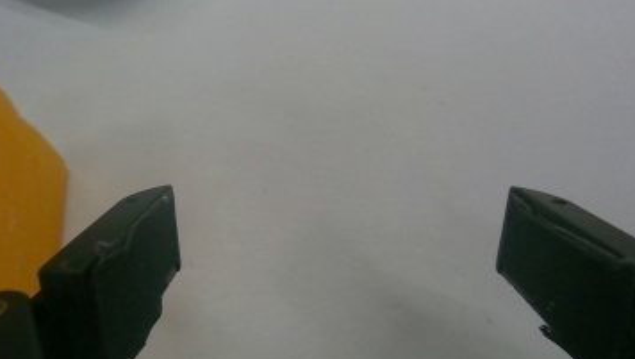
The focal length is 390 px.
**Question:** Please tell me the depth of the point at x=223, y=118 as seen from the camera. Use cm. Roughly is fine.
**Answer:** Its depth is about 17 cm.

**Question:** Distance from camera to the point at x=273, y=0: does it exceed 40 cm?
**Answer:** no

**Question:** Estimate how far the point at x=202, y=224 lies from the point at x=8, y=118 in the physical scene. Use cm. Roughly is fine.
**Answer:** roughly 7 cm

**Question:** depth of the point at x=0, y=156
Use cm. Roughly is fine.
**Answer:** It's 11 cm away.

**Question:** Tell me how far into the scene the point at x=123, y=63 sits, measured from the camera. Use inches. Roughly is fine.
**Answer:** Looks like 8 in.

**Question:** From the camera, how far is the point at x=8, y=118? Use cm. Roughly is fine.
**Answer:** Roughly 12 cm.

